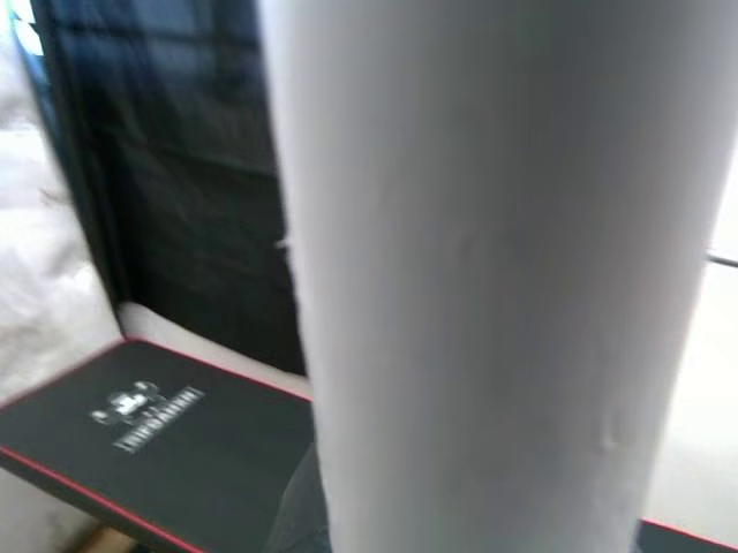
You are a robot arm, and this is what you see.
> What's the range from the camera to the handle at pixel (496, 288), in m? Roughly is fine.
Roughly 0.08 m from the viewpoint.
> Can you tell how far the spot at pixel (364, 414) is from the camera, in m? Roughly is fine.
Looks like 0.09 m.
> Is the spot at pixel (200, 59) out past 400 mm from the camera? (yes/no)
yes
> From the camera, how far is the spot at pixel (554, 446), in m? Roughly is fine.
It's 0.09 m away.
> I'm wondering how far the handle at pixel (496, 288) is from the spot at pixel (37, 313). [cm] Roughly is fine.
Best guess: 102 cm.
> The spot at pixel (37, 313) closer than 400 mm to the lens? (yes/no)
no
